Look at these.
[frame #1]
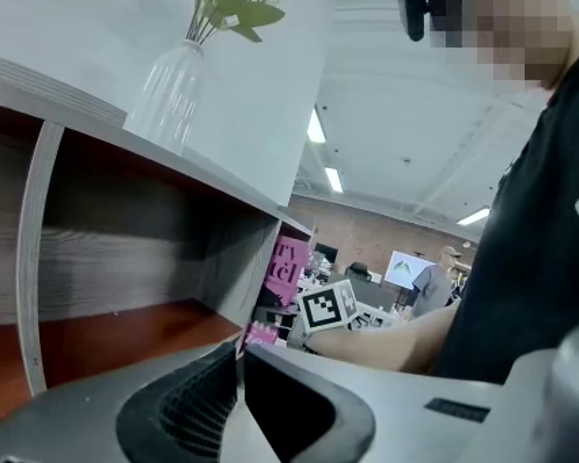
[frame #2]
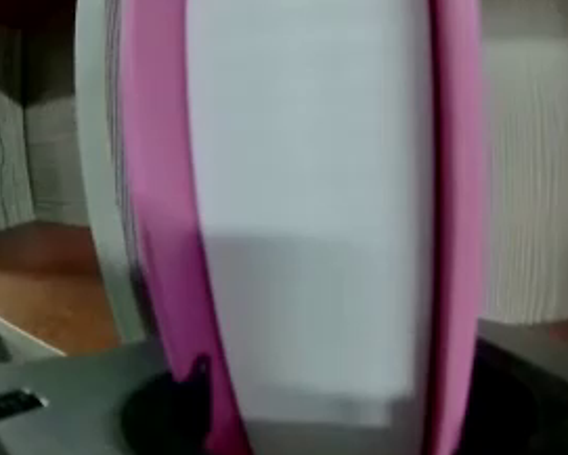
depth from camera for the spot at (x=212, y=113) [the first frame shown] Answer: roughly 300 mm
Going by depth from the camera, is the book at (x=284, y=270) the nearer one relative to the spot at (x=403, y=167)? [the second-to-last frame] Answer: yes
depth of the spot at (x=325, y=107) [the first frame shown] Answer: roughly 2392 mm
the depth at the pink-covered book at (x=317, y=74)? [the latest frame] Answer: roughly 45 mm
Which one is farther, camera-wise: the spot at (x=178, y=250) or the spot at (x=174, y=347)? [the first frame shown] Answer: the spot at (x=178, y=250)
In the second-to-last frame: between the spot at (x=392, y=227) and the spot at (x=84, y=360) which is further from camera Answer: the spot at (x=392, y=227)
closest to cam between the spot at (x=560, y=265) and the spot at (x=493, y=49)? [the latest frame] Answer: the spot at (x=493, y=49)
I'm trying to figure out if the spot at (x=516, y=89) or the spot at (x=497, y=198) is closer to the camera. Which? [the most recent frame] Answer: the spot at (x=516, y=89)
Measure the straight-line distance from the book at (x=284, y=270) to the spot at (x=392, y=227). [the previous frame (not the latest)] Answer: roughly 4795 mm
